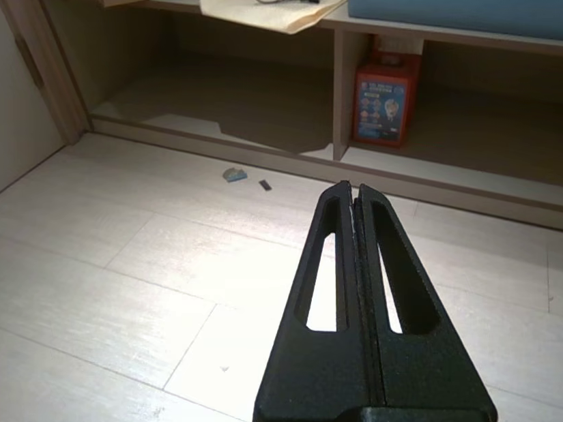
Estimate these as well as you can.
Q: how far is pixel x=119, y=366 from pixel x=542, y=106 in real life
[cm] Reply in plain English.
A: The actual distance between pixel x=542, y=106 and pixel x=119, y=366 is close to 127.8 cm.
Q: Of pixel x=539, y=232 and pixel x=491, y=76, which lies nearer to the camera? Reply in plain English.
A: Of pixel x=491, y=76 and pixel x=539, y=232, the one nearer the lens is pixel x=539, y=232.
Q: Compare the depth of pixel x=119, y=366 and pixel x=542, y=106; which is closer to the camera? Reply in plain English.
A: In this photo, of pixel x=119, y=366 and pixel x=542, y=106, the one closer to the camera is pixel x=119, y=366.
Q: Work out how far pixel x=551, y=354 is from the camera's viewpoint. [cm] Reply in plain English.
A: In camera coordinates, pixel x=551, y=354 has a depth of 77.2 cm.
Q: Compare the depth of pixel x=454, y=131 and pixel x=529, y=3. Which is farther? Reply in plain English.
A: From the camera's viewpoint, the farther of pixel x=454, y=131 and pixel x=529, y=3 is pixel x=454, y=131.
Q: need distance pixel x=551, y=354 to pixel x=529, y=3
[cm] Reply in plain English.
A: Between pixel x=551, y=354 and pixel x=529, y=3, the distance is 63.9 cm.
